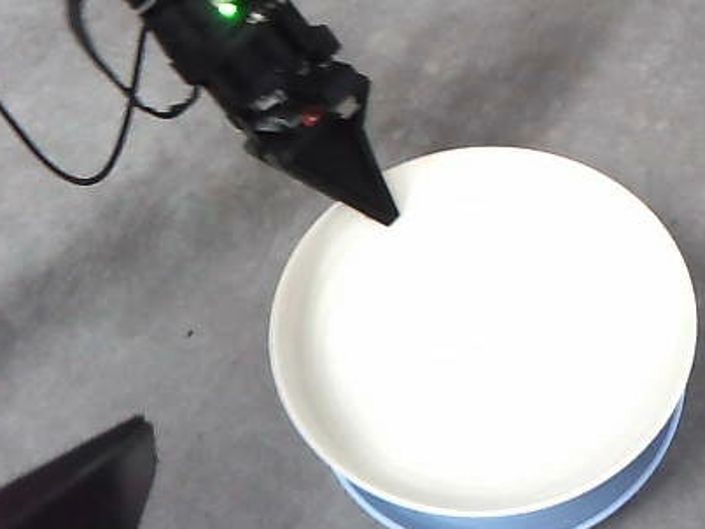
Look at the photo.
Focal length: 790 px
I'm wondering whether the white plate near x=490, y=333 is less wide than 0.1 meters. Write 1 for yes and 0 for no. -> 0
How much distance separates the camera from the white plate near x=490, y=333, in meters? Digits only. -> 0.393
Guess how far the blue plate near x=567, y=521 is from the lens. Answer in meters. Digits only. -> 0.356
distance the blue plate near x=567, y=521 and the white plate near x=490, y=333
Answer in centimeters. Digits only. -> 9.4
